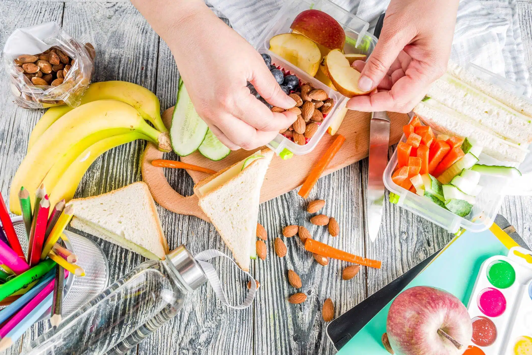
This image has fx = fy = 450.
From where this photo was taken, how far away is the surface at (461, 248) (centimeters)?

approx. 58.3 cm

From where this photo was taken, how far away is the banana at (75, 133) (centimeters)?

approx. 52.1 cm

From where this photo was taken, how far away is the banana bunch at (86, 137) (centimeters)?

approx. 53.1 cm

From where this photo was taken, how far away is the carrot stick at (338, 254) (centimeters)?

approx. 58.4 cm

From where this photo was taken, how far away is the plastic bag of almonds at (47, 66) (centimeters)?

approx. 52.9 cm

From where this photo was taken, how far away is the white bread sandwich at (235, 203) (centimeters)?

approx. 56.1 cm

